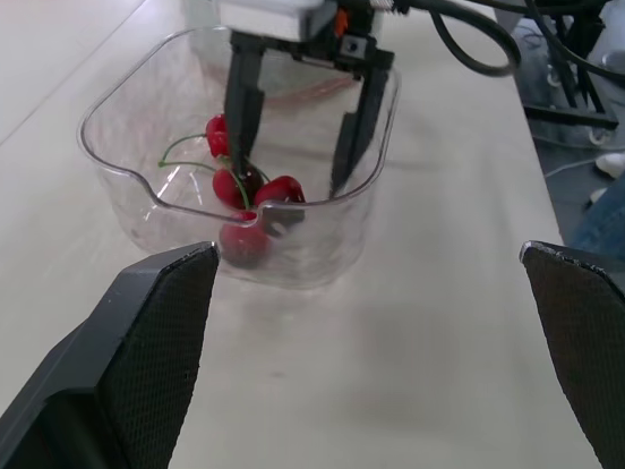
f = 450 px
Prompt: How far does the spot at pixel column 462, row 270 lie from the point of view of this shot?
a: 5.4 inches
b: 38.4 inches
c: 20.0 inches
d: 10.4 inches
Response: d

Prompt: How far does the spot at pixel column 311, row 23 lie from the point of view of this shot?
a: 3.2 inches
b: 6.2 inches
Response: b

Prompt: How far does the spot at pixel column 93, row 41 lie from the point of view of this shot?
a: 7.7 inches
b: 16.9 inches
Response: b

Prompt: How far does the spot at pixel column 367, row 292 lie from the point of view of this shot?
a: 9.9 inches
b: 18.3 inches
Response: a

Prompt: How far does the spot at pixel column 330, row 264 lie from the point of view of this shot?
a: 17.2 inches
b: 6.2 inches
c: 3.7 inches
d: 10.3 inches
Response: d

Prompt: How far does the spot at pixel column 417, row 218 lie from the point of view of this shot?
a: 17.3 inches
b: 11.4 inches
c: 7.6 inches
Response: b

